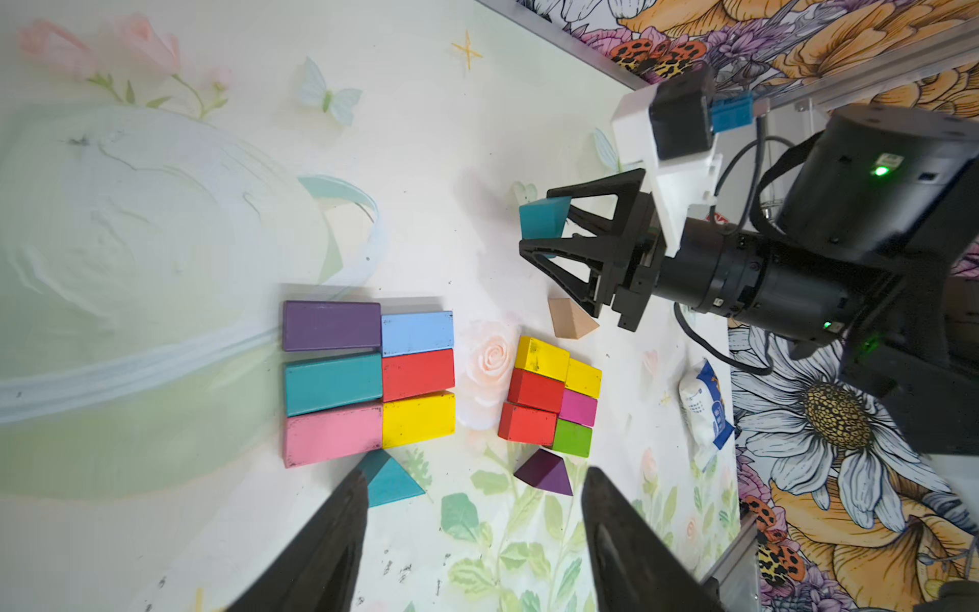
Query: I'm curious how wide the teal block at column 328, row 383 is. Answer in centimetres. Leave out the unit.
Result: 2.9
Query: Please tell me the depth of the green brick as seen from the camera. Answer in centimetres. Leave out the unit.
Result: 36.0
